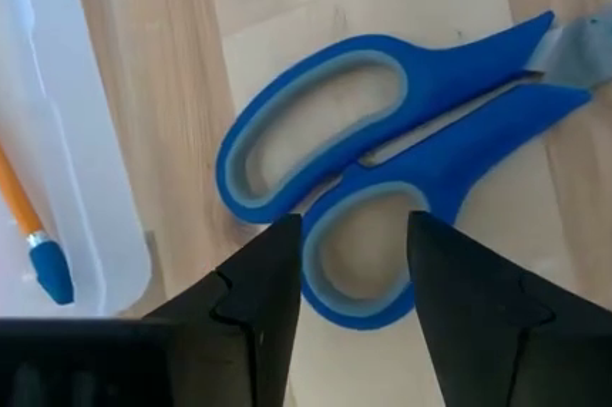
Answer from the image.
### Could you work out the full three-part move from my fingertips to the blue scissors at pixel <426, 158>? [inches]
Right 0.7in, up 0.6in, forward 0.6in.

